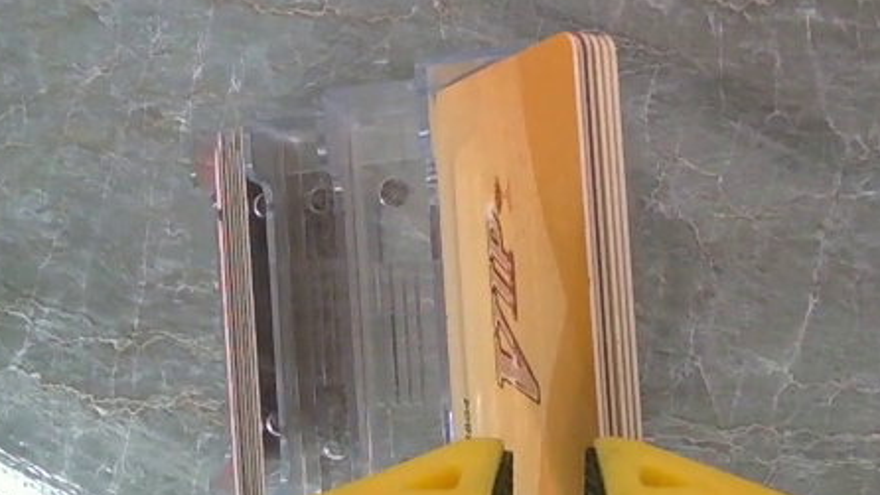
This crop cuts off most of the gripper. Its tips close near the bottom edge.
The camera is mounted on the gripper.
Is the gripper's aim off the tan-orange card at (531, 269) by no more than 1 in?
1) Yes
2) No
1)
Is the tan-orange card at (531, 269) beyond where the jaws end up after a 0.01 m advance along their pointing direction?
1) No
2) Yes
2)
